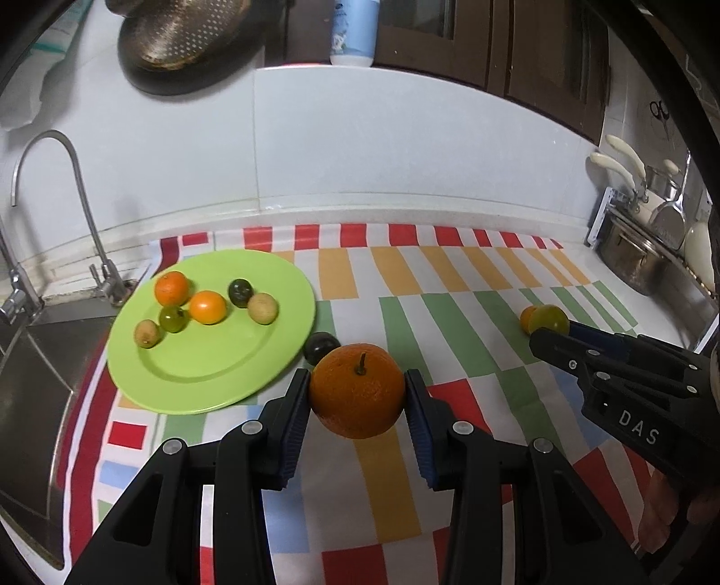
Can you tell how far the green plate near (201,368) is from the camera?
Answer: The green plate near (201,368) sits about 20.0 cm away.
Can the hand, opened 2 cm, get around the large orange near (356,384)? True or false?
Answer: False.
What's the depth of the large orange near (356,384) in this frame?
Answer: Looks like 9.2 cm.
